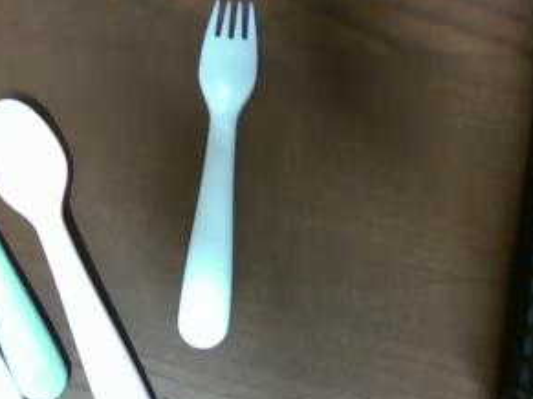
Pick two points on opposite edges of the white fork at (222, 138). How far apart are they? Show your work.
Real size ≈ 15.4 cm
Endpoints: (204, 348), (233, 15)
Apparent size = √((233 - 204)² + (348 - 15)²) = 334 px
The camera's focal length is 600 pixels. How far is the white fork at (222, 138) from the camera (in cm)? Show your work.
Depth = focal length · real size / apparent size = 600 · 15.4 / 334 = 27.7 cm
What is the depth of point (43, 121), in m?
0.265
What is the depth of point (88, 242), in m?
0.268
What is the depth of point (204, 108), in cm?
27.5
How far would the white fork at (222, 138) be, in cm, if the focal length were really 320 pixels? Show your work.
Depth = focal length · real size / apparent size = 320 · 15.4 / 334 = 14.8 cm
